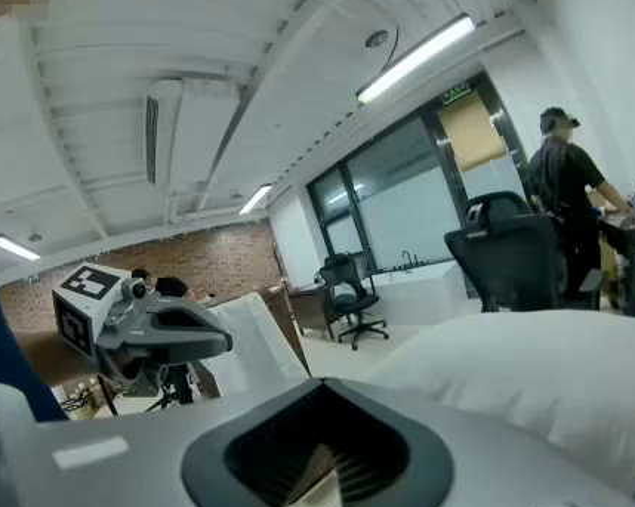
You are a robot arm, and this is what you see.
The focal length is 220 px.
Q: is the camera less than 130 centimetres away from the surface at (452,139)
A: no
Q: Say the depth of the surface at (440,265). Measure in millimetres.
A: Depth: 2626 millimetres.
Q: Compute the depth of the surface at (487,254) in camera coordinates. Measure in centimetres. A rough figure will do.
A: It's about 80 centimetres away.
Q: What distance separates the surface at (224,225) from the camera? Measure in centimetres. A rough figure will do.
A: Around 460 centimetres.
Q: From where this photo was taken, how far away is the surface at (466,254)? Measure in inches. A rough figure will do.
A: The camera is 36 inches from the surface at (466,254).
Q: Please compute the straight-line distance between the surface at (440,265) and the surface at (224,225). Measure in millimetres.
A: I'd say 4159 millimetres.
